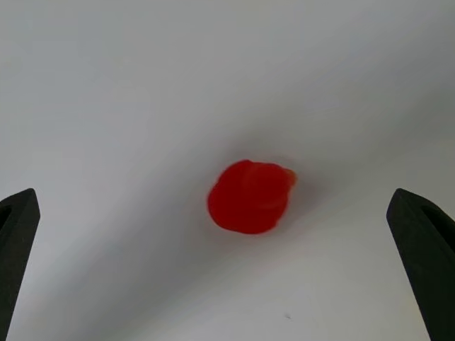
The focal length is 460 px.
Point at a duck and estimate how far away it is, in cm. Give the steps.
Position in the image: (250, 197)
Edge pixels: (215, 184), (286, 208)
Apparent size = sqrt((286 - 215)**2 + (208 - 184)**2) = 75 px
Physical size ~ 5.0 cm
Depth = focal length * physical size / apparent size = 460 * 5.0 / 75 = 30.7 cm
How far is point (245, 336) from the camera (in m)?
0.297
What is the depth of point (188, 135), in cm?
32.7
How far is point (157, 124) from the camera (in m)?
0.330
